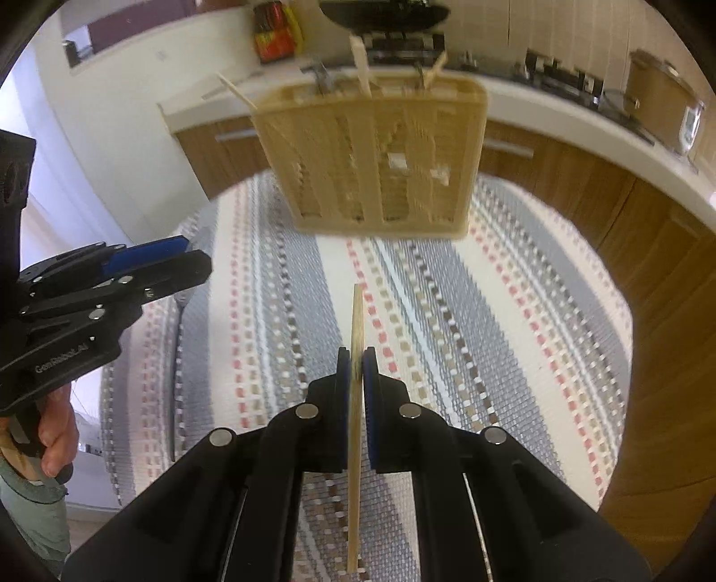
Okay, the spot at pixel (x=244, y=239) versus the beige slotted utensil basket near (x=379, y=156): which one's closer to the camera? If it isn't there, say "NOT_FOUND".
the beige slotted utensil basket near (x=379, y=156)
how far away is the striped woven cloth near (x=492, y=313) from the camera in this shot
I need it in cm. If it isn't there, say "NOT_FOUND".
21.0cm
